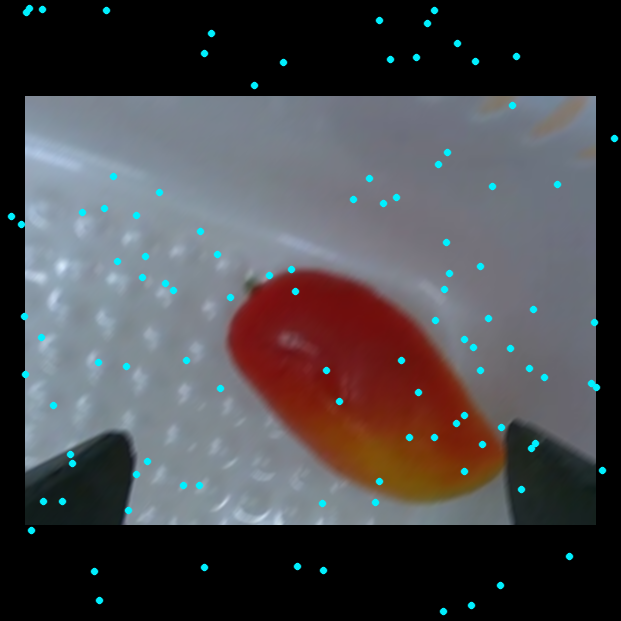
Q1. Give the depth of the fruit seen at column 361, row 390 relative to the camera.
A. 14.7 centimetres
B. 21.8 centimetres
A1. B

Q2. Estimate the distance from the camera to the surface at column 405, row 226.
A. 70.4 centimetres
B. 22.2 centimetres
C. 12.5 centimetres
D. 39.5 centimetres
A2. B

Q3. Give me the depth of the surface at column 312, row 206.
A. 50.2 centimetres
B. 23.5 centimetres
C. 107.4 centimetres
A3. B

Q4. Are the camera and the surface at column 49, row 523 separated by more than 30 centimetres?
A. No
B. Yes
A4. A

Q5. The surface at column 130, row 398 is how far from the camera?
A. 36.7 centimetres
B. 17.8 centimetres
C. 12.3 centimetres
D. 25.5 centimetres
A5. D

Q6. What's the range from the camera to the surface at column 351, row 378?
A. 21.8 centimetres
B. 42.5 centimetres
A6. A

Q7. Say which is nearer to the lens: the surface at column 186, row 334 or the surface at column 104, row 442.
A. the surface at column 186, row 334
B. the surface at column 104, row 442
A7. B

